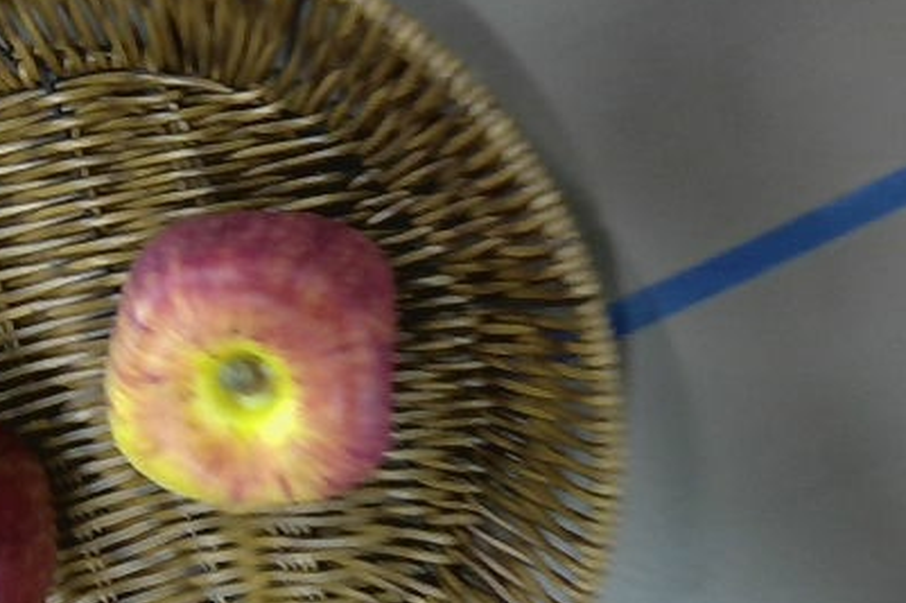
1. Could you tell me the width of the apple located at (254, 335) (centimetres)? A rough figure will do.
I'd say 6 cm.
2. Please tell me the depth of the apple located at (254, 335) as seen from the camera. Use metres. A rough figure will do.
Estimated at 0.20 m.
